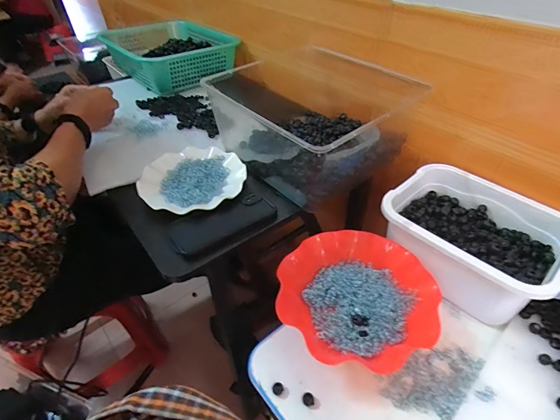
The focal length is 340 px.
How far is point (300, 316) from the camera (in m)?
0.483
